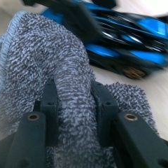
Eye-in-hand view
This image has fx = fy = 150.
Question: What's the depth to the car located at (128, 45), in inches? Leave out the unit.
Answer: 6.1

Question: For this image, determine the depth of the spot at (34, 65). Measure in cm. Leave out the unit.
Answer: 7.9

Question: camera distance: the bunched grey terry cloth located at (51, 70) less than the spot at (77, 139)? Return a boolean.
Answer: false

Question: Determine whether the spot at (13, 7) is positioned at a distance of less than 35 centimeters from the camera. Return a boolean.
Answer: true

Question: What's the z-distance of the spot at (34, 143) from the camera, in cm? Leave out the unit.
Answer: 4.8

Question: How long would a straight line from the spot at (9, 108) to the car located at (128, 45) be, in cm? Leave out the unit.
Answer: 12.2

